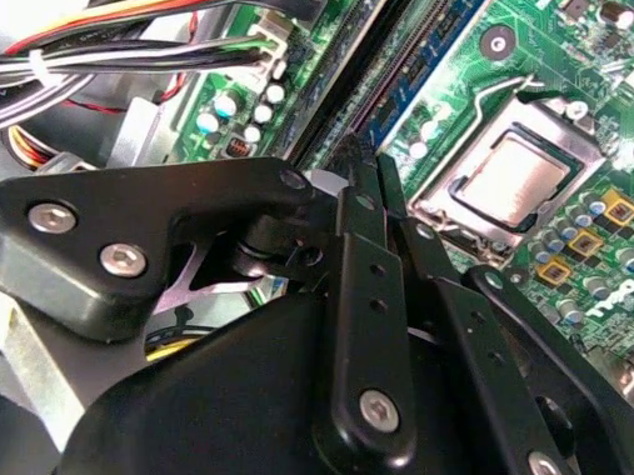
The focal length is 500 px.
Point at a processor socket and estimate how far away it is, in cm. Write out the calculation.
Location: (495, 190)
Edges: (450, 240), (562, 119)
Size in pixels = √((562 - 450)² + (240 - 119)²) = 165 px
Physical size ≈ 6.4 cm
Depth = focal length · physical size / size in pixels = 500 · 6.4 / 165 = 19.4 cm
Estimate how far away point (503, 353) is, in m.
0.09
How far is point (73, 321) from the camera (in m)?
0.07
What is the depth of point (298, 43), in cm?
16.8
